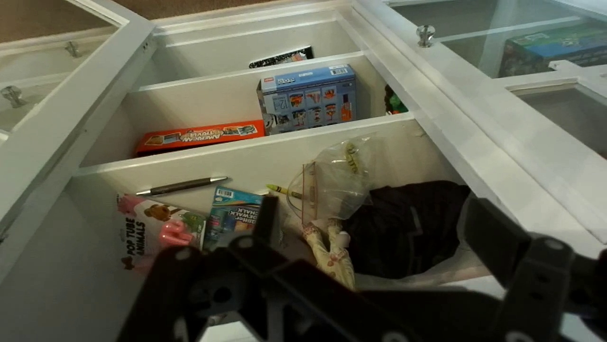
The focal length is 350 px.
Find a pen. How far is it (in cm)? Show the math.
Pixel: (183, 185)
Opposite edges: (135, 195), (227, 177)
Apparent span = √((227 − 135)² + (195 − 177)²) = 94 px
True span ≈ 14.1 cm
Depth = focal length × true span / apparent span = 350 × 14.1 / 94 = 52.5 cm
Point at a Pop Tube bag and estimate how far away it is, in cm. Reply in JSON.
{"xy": [161, 223], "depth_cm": 54.3}
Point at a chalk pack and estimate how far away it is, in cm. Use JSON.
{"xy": [232, 213], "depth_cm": 53.7}
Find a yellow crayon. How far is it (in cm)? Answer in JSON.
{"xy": [279, 189], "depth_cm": 55.3}
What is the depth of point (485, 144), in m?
0.396
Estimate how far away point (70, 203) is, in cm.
51.1
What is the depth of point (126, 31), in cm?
81.1
